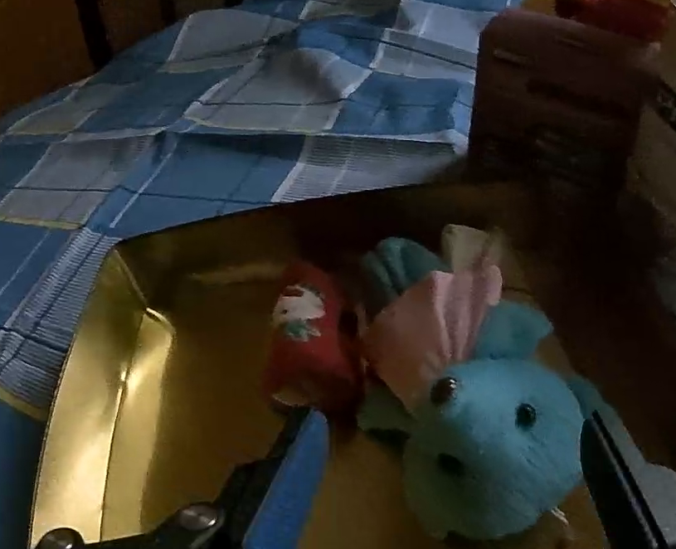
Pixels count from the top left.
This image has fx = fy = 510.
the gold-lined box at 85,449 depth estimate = 22.4 cm.
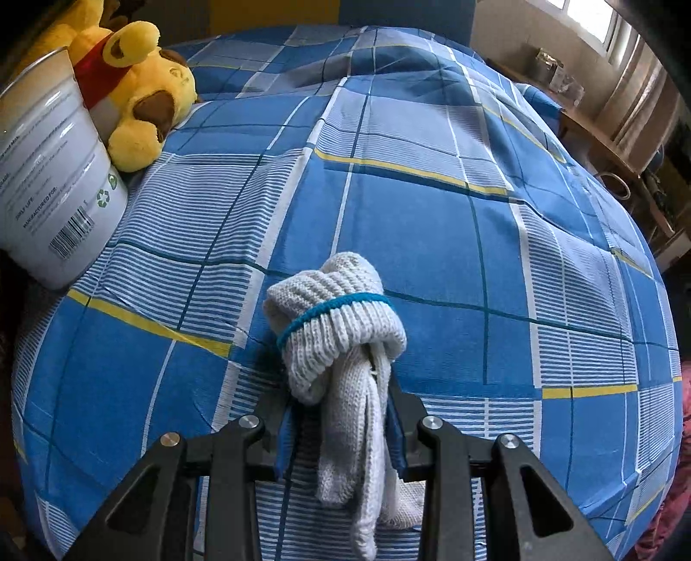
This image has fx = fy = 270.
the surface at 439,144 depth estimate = 20.8 cm.
